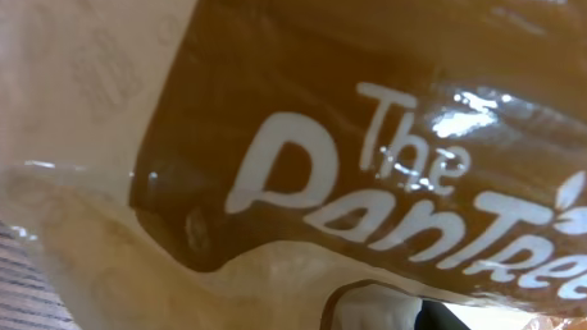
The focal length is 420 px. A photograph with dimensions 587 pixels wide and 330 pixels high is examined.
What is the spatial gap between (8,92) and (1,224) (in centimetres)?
2.8

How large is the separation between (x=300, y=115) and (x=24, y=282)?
2.65 inches

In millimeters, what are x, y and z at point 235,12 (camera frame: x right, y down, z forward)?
(-9, -25, 69)

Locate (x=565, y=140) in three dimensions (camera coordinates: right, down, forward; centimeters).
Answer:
(5.8, -0.5, 8.4)

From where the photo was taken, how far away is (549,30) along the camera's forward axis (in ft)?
0.247

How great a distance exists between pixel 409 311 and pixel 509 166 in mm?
38

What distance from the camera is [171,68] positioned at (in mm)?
71

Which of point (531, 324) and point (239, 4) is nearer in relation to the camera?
point (239, 4)

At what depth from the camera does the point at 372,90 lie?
0.075 m

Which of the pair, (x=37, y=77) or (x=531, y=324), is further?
(x=531, y=324)

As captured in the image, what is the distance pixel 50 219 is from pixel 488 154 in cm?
8.4

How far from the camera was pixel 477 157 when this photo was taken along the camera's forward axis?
0.082 m

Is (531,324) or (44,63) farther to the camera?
(531,324)

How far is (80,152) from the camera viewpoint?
7.4 centimetres

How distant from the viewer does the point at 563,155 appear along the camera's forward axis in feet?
0.281

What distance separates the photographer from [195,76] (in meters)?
0.072

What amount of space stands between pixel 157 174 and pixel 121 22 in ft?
0.086

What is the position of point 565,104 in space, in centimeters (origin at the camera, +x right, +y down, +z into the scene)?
(5.6, -1.3, 8.2)

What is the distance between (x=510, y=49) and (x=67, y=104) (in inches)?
3.12

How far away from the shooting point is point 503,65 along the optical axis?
0.252 feet

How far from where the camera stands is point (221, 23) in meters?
0.069
